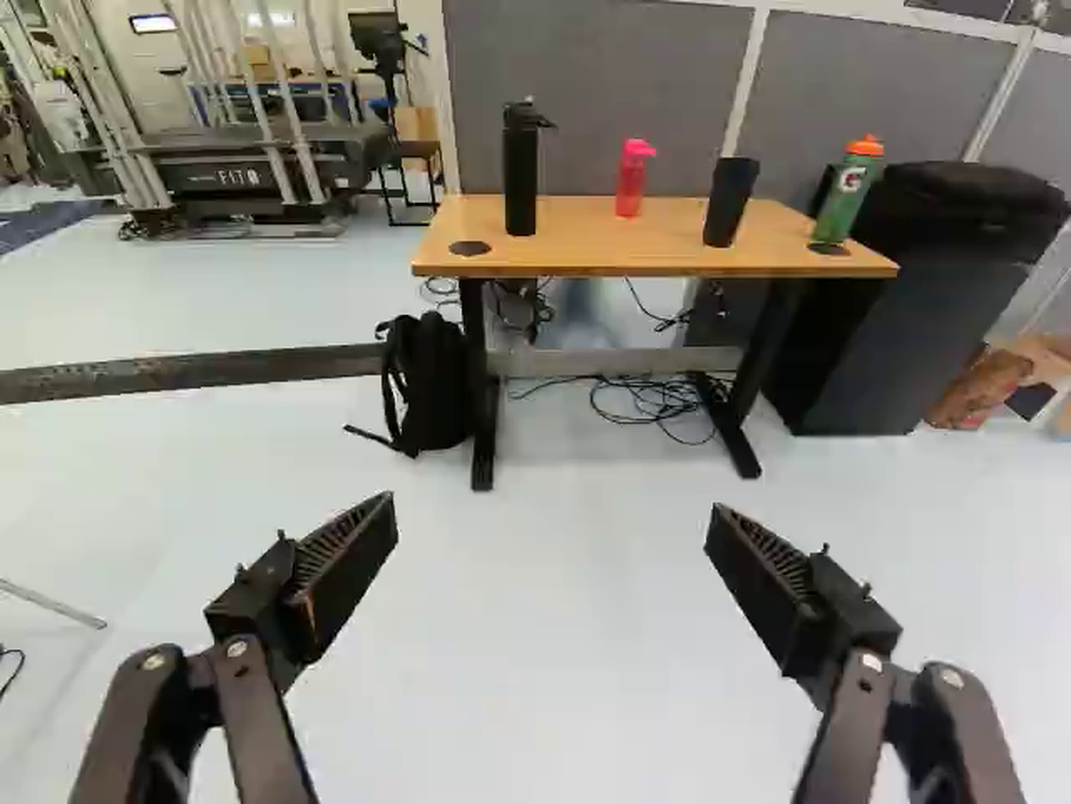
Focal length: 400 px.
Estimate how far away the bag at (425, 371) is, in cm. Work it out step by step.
Actual size ≈ 43.3 cm
Edge pixels: (400, 452), (443, 319)
Size in the image = √((443 − 400)² + (452 − 319)²) = 140 px
Distance = focal length × actual size ÷ size in the image = 400 × 43.3 ÷ 140 = 123.7 cm
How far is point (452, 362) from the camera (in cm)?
116.9
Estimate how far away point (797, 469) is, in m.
1.266
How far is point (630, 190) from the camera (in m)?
0.991
